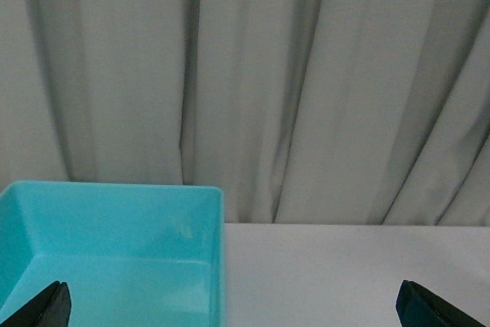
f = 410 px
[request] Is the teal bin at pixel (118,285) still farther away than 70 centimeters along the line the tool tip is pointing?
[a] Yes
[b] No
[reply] b
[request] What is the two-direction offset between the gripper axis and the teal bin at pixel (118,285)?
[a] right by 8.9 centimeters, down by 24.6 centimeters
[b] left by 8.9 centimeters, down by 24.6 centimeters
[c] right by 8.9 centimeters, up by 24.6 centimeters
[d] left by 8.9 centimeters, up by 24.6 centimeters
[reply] b
